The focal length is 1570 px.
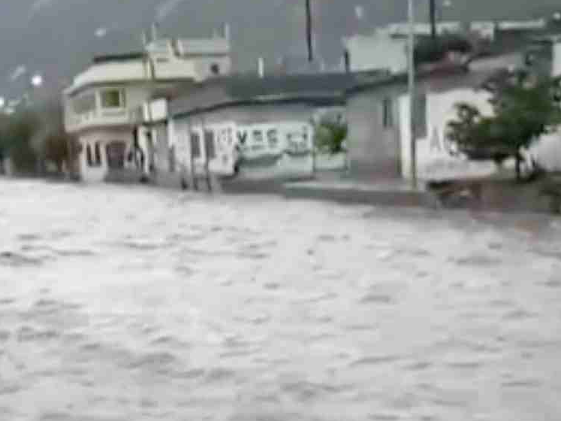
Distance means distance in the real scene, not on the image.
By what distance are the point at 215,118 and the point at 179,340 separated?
176 ft

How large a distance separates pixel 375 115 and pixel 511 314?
38357mm

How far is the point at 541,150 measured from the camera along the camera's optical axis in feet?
132

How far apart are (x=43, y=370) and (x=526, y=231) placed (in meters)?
16.4

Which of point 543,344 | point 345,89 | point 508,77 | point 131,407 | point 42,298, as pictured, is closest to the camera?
point 131,407

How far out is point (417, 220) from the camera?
32510 millimetres

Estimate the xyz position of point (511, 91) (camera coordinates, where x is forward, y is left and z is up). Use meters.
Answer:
(37.92, -5.48, 2.84)

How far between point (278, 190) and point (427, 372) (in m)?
38.6

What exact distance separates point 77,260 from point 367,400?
48.9 ft

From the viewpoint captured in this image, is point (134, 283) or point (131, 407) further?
point (134, 283)

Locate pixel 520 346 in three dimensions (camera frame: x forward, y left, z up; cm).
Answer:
(1332, -201, -115)

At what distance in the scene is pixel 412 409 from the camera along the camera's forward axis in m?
10.4

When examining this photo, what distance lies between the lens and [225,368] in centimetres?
1245

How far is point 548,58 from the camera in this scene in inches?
1563

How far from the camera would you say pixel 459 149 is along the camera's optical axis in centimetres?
4037

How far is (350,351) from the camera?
13323 millimetres

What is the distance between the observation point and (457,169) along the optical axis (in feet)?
145

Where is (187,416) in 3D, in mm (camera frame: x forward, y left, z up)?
(10380, 618, -1366)

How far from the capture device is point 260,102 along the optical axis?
213ft

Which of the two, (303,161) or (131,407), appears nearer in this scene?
(131,407)

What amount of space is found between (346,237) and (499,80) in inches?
496

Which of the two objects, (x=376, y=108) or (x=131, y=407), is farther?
(x=376, y=108)

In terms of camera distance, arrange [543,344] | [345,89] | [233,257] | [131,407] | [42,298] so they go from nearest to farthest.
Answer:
[131,407] → [543,344] → [42,298] → [233,257] → [345,89]
